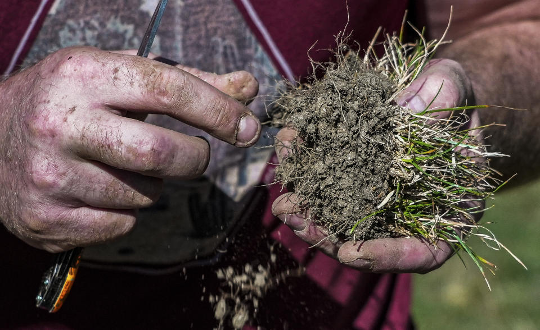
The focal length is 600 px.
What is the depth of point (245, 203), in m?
0.411
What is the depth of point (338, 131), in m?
0.323
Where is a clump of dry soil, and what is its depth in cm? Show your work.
Position in the image: (342, 147)
Endpoints: (335, 63), (347, 237)
Apparent size = √((347 - 335)² + (237 - 63)²) = 174 px
Actual size ≈ 9.5 cm
Distance from the camera = focal length × actual size / apparent size = 600 × 9.5 / 174 = 32.8 cm
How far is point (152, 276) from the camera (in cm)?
41.7
